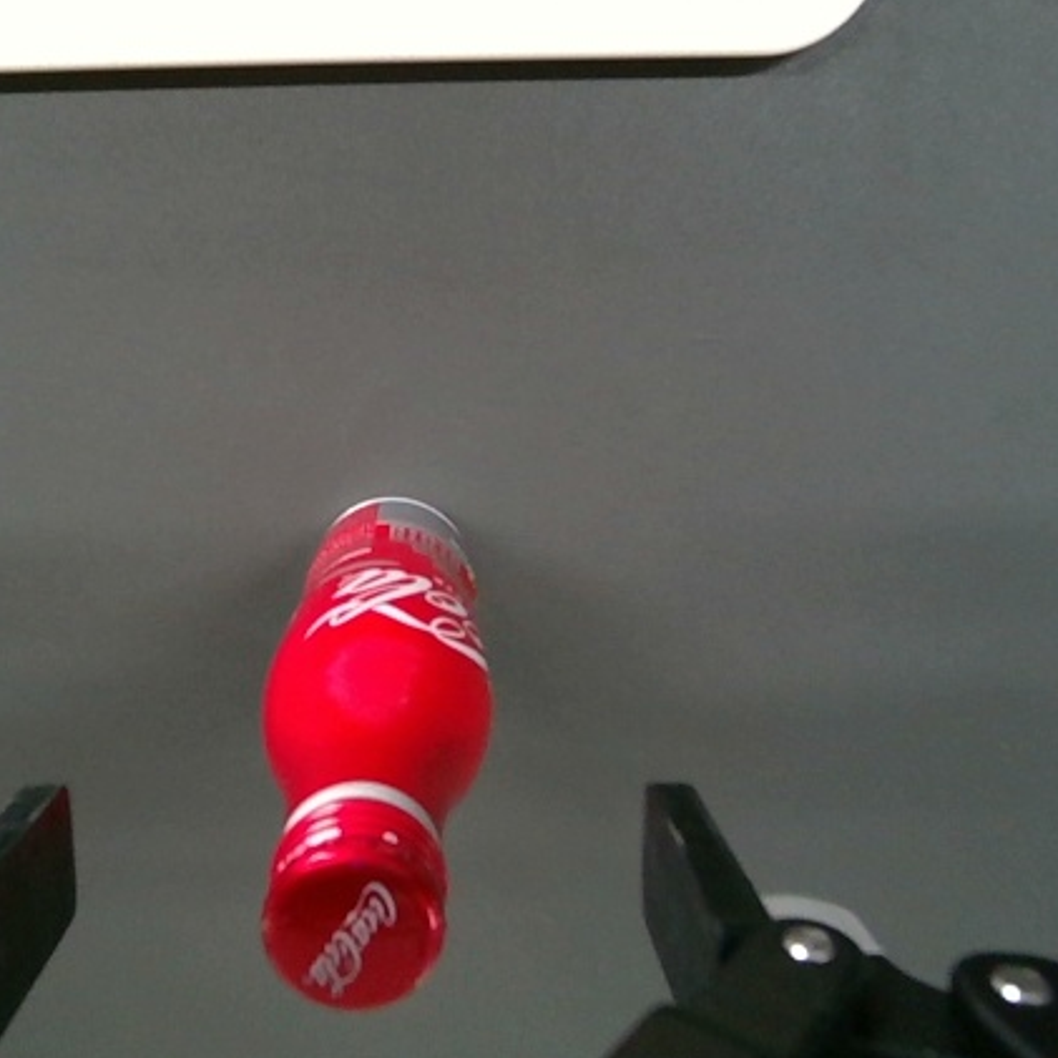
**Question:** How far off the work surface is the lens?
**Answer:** roughly 31.2 centimeters

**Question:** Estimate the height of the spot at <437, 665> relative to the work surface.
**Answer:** roughly 12.6 centimeters

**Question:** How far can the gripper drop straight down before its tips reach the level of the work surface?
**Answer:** roughly 17.0 centimeters

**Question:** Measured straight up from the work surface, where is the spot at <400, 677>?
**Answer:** roughly 13.2 centimeters

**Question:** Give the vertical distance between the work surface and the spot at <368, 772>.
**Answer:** roughly 15.4 centimeters

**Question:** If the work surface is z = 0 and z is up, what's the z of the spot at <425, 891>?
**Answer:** roughly 17.8 centimeters

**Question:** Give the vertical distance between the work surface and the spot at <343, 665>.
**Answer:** roughly 12.6 centimeters

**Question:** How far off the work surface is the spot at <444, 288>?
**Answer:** roughly 0.0 centimeters

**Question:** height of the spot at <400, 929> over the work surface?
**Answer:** roughly 18.0 centimeters

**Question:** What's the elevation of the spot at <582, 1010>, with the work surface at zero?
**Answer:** roughly 0.0 centimeters

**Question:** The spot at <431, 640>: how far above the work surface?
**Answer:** roughly 12.1 centimeters

